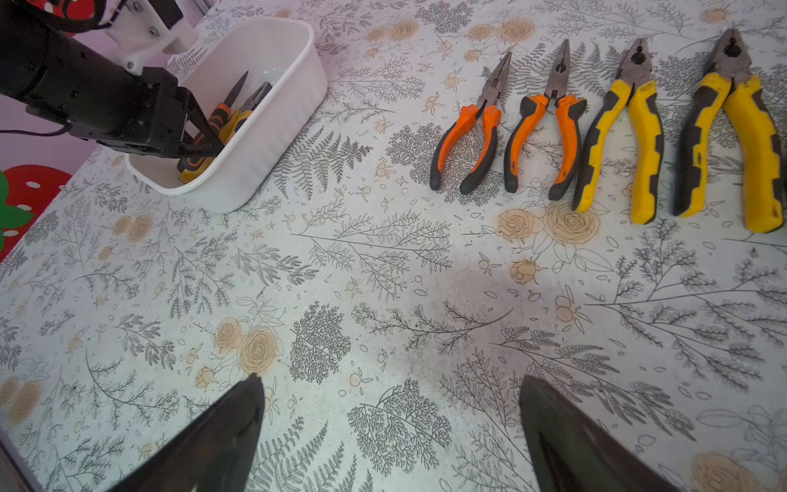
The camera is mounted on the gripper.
gap fingertips the orange-handled pliers seen at <485, 108> (centimetres) = 26.2
